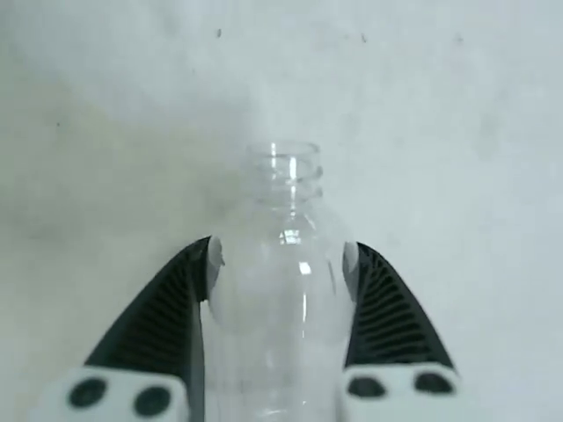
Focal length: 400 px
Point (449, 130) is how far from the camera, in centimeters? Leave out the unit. 14.1
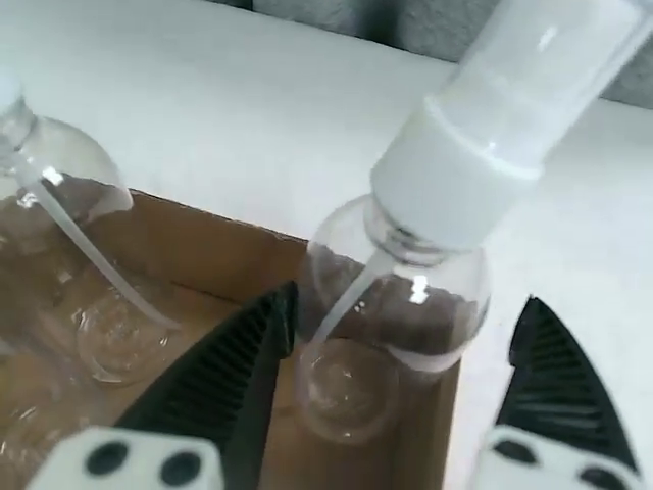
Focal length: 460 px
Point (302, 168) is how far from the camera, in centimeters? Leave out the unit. 24.3
